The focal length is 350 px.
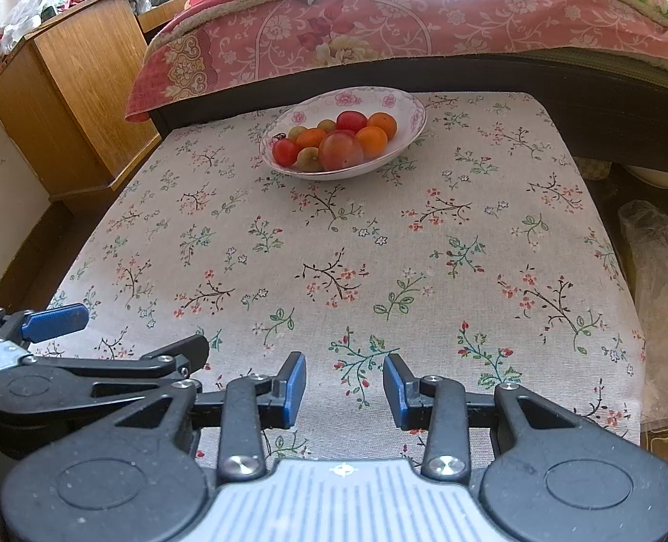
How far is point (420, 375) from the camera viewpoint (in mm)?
209

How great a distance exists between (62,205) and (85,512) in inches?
54.41

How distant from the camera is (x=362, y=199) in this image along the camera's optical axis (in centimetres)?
31.7

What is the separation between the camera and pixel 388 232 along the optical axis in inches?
11.26

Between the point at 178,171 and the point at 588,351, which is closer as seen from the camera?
the point at 588,351

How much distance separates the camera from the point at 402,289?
0.250m

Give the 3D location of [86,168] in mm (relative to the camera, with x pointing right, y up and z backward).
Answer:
(-703, 294, -784)

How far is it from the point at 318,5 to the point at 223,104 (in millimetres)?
218

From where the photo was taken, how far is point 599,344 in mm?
181

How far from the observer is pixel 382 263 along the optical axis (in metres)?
0.268

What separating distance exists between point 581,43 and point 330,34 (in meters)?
0.336

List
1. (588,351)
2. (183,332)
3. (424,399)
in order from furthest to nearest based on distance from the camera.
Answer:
(183,332) → (588,351) → (424,399)

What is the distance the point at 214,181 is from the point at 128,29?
803 mm

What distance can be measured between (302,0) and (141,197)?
35.0 cm

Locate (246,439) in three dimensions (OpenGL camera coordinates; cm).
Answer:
(-1.8, -3.5, -6.5)

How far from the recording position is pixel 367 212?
30.7 cm

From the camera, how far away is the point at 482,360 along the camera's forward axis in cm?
20.2

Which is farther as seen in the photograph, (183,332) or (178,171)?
(178,171)

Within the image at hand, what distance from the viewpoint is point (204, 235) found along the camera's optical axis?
34.3cm

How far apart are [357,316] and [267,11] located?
44.0 centimetres

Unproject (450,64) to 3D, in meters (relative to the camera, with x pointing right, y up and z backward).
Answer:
(0.148, 0.268, -0.377)

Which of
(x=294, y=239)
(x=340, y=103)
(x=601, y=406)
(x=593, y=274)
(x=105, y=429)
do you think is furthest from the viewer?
(x=340, y=103)
